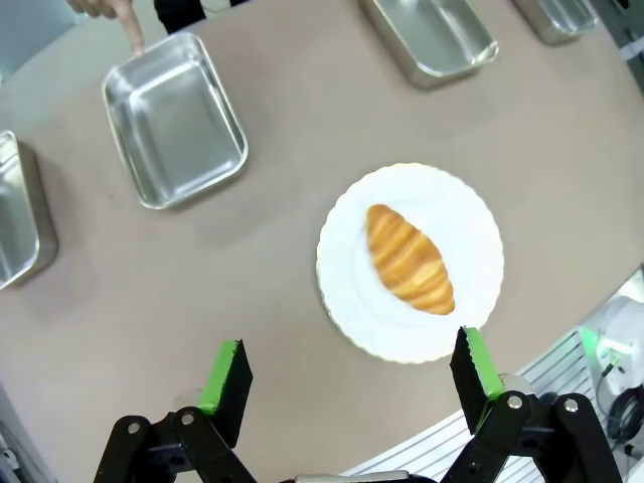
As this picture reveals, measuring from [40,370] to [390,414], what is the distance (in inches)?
18.43

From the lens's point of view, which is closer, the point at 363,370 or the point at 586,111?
the point at 363,370

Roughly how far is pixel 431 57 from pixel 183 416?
47.8 cm

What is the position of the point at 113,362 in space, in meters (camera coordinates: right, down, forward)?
(-0.255, 0.142, 0.381)

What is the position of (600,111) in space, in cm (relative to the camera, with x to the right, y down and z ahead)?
(45.9, -22.4, 44.6)

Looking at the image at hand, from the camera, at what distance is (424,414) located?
41.3cm

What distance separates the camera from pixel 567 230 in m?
0.43

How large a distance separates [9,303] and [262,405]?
379 millimetres

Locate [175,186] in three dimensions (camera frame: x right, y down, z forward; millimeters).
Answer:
(-167, -69, 392)

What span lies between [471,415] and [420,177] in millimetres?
332

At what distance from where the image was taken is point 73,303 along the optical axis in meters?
0.38

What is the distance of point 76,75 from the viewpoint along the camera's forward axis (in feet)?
4.11

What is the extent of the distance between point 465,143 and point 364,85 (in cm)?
14.5

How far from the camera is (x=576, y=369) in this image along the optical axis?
58.0cm

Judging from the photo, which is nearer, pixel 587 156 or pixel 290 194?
pixel 290 194

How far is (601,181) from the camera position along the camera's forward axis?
0.44 meters

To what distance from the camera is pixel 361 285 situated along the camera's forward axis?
1.307 ft

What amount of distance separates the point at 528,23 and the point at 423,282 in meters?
0.46

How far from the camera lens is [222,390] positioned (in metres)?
0.11

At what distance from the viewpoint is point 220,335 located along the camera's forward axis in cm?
39.4
